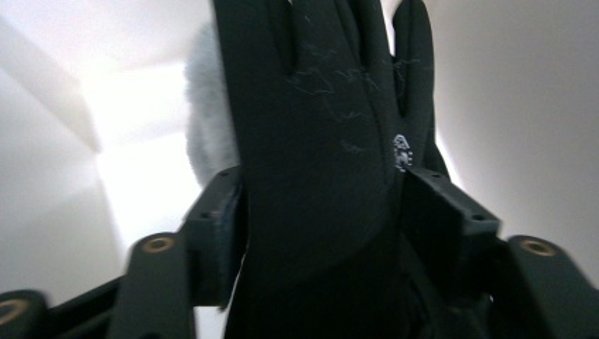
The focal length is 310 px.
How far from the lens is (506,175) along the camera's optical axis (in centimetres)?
20.7

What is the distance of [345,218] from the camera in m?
0.105

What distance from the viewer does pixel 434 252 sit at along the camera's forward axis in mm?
85

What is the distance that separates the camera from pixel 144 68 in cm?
19.3

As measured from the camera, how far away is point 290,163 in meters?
0.113

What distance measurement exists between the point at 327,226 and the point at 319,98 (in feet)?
0.176

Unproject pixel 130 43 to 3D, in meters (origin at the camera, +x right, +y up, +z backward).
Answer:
(-0.096, 0.072, -0.173)

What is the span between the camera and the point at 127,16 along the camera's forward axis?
15.7 centimetres

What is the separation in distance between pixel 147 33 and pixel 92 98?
0.057 meters

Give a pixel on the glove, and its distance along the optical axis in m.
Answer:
[318, 127], 0.121 m

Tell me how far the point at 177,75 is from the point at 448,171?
18.8 centimetres

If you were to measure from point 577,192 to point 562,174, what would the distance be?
15 millimetres

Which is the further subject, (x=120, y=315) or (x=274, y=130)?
(x=274, y=130)

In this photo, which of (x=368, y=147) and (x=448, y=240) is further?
(x=368, y=147)

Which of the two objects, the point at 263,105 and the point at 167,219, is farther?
the point at 167,219

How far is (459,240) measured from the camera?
0.245ft

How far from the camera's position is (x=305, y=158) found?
0.115 m

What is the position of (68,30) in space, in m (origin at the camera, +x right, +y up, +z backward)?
(-0.116, 0.070, -0.153)
